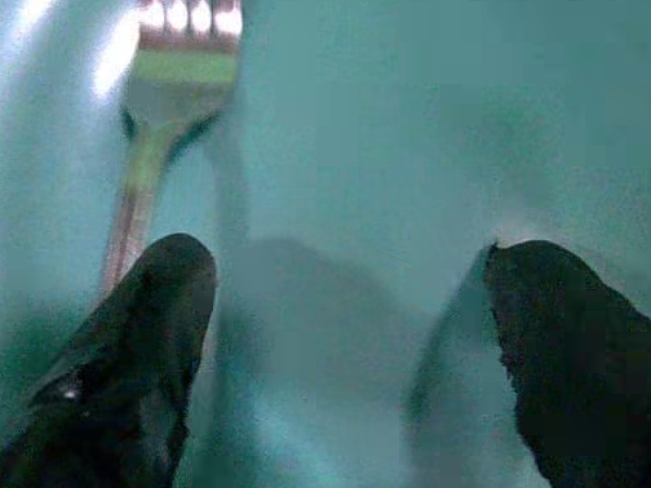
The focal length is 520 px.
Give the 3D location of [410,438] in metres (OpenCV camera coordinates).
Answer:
(0.016, 0.036, 0.099)

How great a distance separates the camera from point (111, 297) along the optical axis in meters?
0.079

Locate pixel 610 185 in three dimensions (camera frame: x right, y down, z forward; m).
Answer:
(0.060, -0.012, 0.109)

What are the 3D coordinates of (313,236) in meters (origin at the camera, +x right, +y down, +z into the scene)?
(-0.002, -0.002, 0.108)

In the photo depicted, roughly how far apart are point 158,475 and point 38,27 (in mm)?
87

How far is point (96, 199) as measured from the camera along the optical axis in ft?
0.339

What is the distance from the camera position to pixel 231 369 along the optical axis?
4.05 inches

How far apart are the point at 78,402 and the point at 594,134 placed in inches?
4.22

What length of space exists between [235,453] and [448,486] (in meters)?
0.040

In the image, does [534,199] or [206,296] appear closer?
[206,296]

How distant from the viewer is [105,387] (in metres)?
0.064

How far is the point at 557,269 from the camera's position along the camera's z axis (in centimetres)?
8.5

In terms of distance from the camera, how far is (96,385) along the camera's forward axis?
64 mm

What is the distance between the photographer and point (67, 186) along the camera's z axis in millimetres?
102

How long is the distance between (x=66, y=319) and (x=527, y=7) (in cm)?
11.2

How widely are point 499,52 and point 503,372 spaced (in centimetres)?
6.6

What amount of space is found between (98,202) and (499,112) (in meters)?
0.085

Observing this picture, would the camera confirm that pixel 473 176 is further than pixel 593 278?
Yes

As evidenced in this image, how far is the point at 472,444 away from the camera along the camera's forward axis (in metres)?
0.098

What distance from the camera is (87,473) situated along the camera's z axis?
6.0 centimetres
